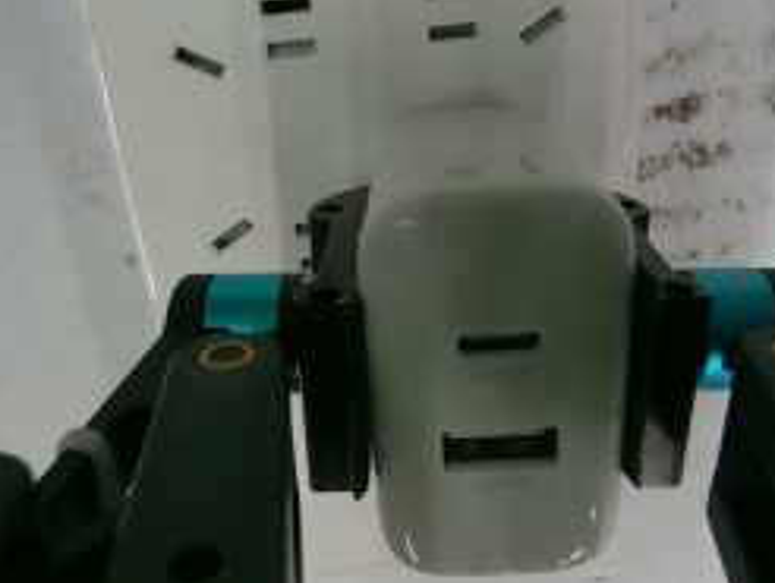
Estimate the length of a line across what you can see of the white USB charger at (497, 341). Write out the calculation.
Physical span ≈ 3.2 cm
Endpoints: (367, 341), (631, 341)
Apparent span = 631 - 367 = 264 px
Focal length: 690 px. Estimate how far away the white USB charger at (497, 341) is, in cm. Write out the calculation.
Distance = focal length · physical span / apparent span = 690 · 3.2 / 264 = 8.4 cm
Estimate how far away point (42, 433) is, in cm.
15.6
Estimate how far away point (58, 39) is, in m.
0.128
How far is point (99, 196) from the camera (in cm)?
13.9
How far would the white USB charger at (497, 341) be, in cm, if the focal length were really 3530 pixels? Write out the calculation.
Distance = focal length · physical span / apparent span = 3530 · 3.2 / 264 = 42.8 cm
